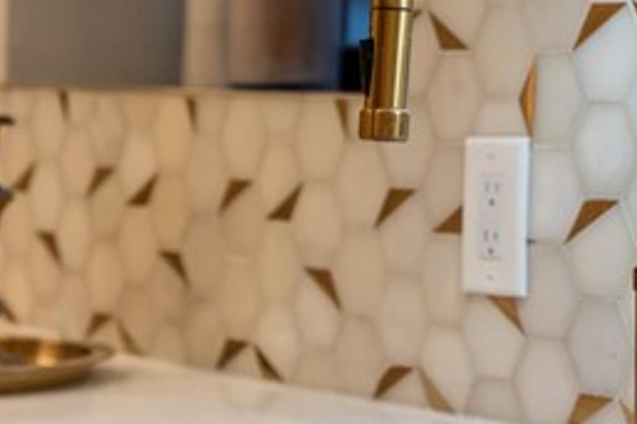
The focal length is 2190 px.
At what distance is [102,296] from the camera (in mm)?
2210

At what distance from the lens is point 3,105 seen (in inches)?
92.7

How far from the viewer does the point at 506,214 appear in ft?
5.60

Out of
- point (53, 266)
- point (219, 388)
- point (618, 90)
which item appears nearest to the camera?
point (618, 90)

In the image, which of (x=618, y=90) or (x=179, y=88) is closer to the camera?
(x=618, y=90)

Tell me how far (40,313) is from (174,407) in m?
0.54

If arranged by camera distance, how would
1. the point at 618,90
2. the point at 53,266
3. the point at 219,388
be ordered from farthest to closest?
the point at 53,266 > the point at 219,388 > the point at 618,90

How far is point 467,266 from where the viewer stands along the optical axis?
174cm

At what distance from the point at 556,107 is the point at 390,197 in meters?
0.21

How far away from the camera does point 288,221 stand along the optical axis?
1963mm

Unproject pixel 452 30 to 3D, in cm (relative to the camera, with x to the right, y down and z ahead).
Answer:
(11, -15, 177)

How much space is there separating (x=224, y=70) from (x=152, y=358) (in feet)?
1.07

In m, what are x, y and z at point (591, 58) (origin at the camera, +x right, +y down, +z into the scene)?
(0.20, -0.11, 1.64)

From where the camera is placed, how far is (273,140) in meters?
1.98

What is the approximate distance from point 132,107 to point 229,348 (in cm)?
28

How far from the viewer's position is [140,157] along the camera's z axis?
2.15 m

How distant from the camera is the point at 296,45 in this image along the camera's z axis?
84.9 inches

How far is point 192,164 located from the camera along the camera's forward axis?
2084 mm

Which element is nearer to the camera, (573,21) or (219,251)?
(573,21)

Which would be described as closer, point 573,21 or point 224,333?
point 573,21

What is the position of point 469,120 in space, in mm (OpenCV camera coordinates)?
(121, -73, 1754)

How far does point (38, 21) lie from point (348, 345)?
2.12 ft

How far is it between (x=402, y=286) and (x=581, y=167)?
0.23 meters
